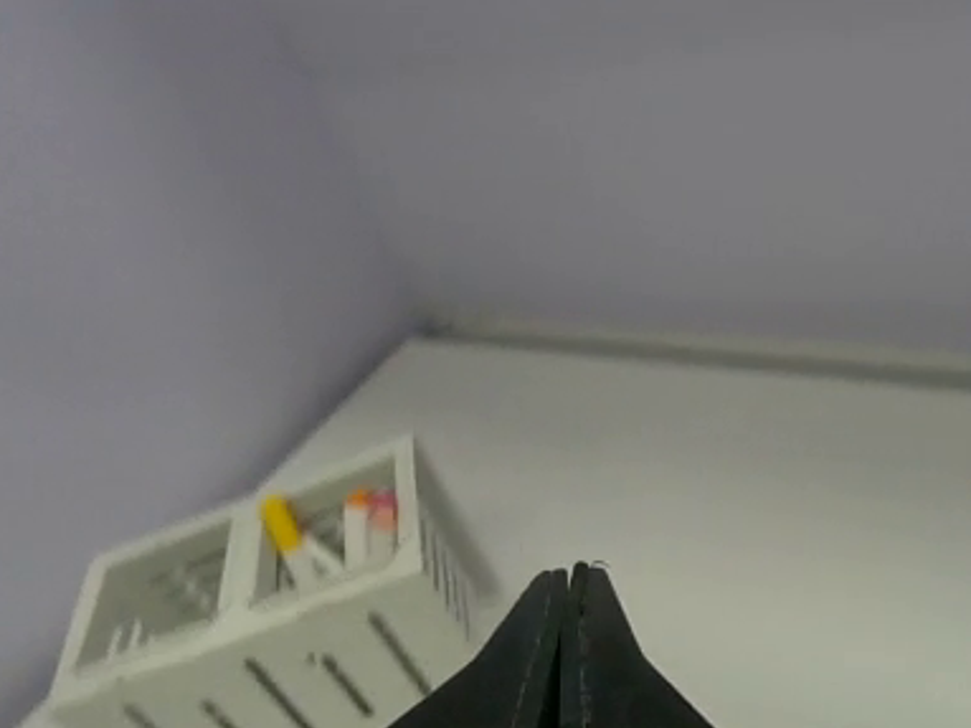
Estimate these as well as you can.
<question>how far is the hand from the yellow cap at x=282, y=528 at the finger tips</question>
<answer>371 millimetres</answer>
